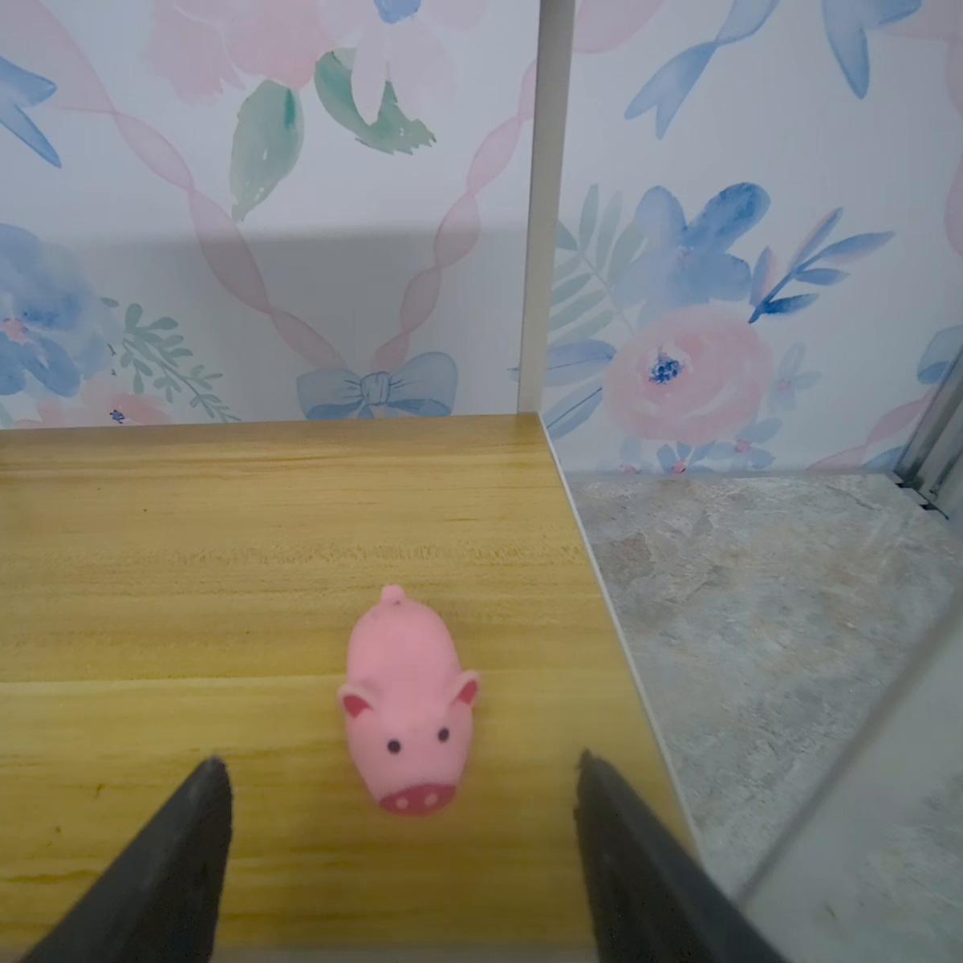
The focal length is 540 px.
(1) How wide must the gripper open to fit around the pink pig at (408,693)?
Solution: That'd be about 3.0 cm.
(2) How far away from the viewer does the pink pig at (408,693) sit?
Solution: 12.2 cm.
